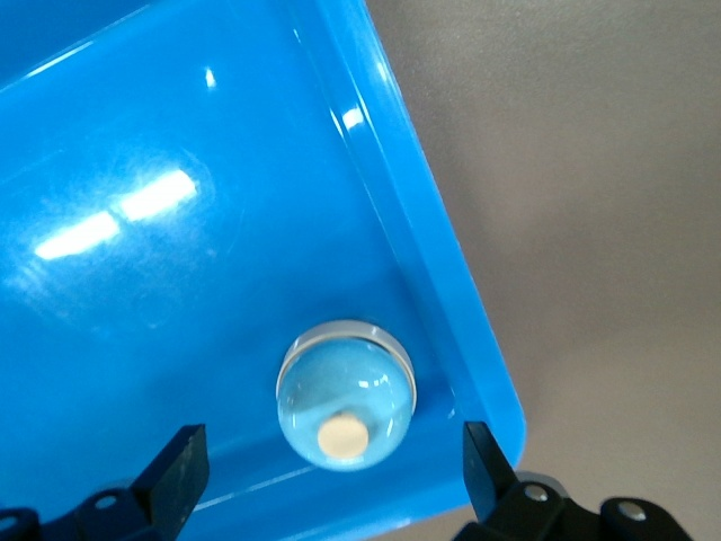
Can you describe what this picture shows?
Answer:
A shiny blue tray holds a small rounded, glassy-looking object with a pale rim and a cream-coloured knob, with two black gripper fingers at the bottom of the view.
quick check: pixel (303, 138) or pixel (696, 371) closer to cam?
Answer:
pixel (303, 138)
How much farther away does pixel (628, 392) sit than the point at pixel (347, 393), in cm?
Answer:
3.8 cm
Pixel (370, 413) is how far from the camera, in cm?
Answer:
17.6 cm
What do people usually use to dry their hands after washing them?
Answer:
A towel
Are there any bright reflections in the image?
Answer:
Yes, overhead light makes bright white glare on the shiny blue plastic.
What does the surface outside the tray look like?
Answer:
It is a plain, smooth grey-beige surface.
